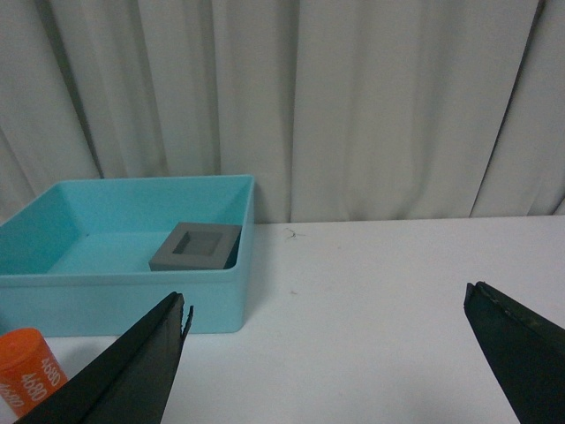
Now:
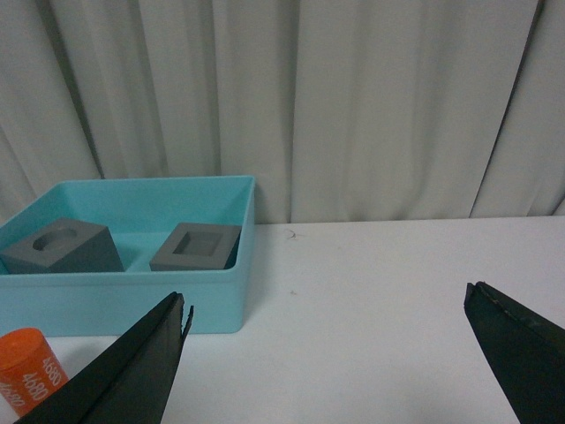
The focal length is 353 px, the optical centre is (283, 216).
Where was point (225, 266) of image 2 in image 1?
[225, 266]
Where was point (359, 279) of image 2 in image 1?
[359, 279]
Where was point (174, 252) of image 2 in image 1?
[174, 251]
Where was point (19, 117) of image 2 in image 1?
[18, 117]
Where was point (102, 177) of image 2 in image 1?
[102, 176]
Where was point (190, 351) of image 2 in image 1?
[190, 351]
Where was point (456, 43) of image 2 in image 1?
[457, 42]
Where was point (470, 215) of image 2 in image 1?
[470, 215]
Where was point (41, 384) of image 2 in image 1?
[40, 385]
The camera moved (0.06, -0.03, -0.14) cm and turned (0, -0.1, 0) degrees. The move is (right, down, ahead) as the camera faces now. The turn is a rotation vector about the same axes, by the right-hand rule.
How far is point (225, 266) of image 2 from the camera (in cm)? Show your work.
Match in image 1: (225, 266)
Lens distortion: small
With the camera's turn undone = (225, 266) rotated by (0, 0.1, 0) degrees = (226, 266)
Disparity in x = 226 - 225 = 1 px, too small to triangulate
Depth by eye ≈ 40.1 cm
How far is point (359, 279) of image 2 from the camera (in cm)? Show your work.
Match in image 1: (359, 279)
Lens distortion: small
With the camera's turn undone = (359, 279) rotated by (0, 0.1, 0) degrees = (360, 279)
Disparity in x = 360 - 359 = 1 px, too small to triangulate
Depth by eye ≈ 49.7 cm
